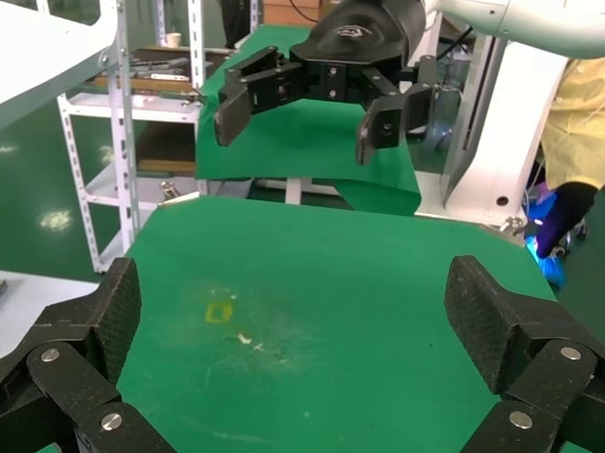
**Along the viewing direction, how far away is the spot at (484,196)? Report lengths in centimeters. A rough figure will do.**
I'd say 210 cm.

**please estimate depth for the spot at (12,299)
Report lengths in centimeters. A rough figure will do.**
I'd say 73 cm.

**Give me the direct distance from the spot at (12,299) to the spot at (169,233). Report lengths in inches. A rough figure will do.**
Around 11 in, point to point.

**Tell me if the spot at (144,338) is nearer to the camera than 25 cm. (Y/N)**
N

